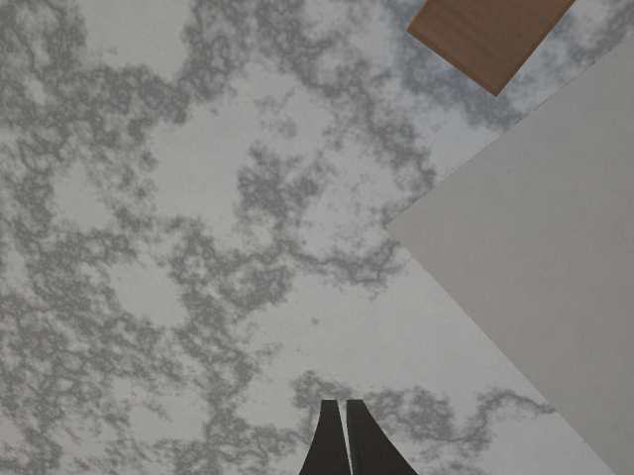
How much up-down offset separates the spot at column 86, row 275 from the TCP's approach line in the tool frame? I need it in millimeters. A rough figure will do. Just the number. Positive means down.
-17
where's the cube from the tool tip, lateral vertical and depth
I need it in millimeters. A rough figure will do. Just the number. Positive means left and down and forward.
-34, -93, 3
If we only count the gripper's forward direction, how far is the spot at column 229, row 382 from the fingertips? I need it in millimeters. A rough figure will do. Just the number.
76
Does the TCP fall short of the spot at column 86, row 275 after 30 millimeters along its heading?
yes
From the jaws, how far left or right is the spot at column 229, row 382? I need it in millimeters. A rough figure will do. Just the number. Use signs: + is left.
41
Does reaching the spot at column 86, row 275 mean moving the hand left or right?
left
How much space is there between your fingertips and the spot at column 170, row 341? I need it in millimeters. A rough figure will do. Just the number.
100
